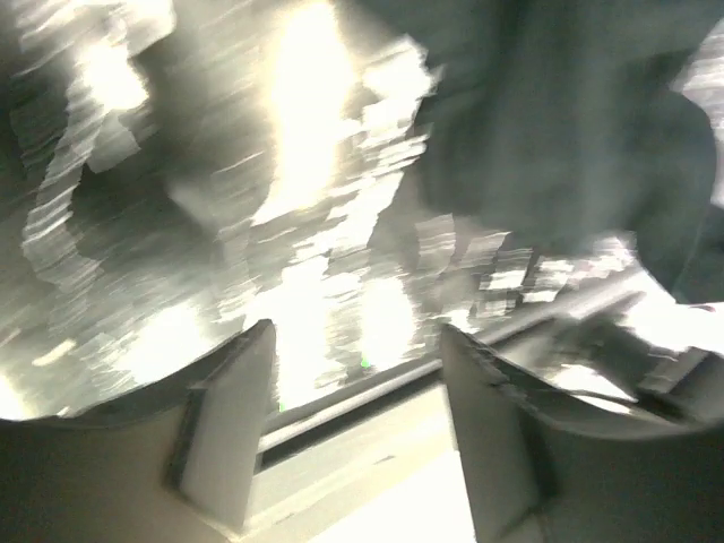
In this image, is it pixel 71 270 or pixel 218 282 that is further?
pixel 218 282

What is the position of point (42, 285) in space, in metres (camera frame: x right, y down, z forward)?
(-0.098, 0.003, 0.133)

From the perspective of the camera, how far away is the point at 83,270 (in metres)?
0.138

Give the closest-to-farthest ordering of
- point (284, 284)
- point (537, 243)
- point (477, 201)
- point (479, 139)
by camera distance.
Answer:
point (284, 284) → point (479, 139) → point (477, 201) → point (537, 243)

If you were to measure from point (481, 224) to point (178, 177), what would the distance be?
177mm

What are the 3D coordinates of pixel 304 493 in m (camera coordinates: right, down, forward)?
(-0.040, 0.148, 0.298)

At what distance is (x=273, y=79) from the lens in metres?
0.143

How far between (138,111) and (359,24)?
0.079 m

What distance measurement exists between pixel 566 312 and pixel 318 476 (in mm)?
284

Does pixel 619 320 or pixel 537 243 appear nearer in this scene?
pixel 537 243

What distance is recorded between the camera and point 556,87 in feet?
0.771

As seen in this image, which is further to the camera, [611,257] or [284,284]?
[611,257]

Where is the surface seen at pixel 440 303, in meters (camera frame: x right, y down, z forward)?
(0.049, 0.018, 0.280)

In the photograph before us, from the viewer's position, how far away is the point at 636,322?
1.895 feet

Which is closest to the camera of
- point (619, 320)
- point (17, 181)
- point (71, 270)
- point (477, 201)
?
point (17, 181)

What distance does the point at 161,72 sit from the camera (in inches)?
4.85

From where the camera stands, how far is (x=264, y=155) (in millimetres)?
155

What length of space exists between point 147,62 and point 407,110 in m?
0.101

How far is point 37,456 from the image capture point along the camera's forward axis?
0.044 metres

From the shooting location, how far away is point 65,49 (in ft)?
0.355

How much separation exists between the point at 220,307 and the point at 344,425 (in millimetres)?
149

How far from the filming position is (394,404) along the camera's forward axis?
0.315m

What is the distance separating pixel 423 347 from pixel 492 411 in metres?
0.210
